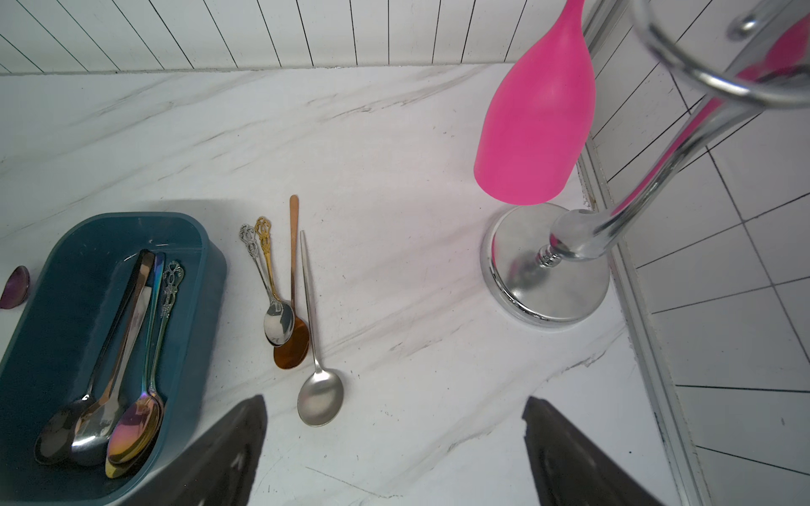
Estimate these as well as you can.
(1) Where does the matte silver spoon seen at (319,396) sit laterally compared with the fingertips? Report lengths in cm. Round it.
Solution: Just about 8 cm to the left.
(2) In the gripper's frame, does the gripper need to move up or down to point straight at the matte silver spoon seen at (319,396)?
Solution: Move down.
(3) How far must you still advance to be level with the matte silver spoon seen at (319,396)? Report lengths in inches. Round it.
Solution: Something like 5 in.
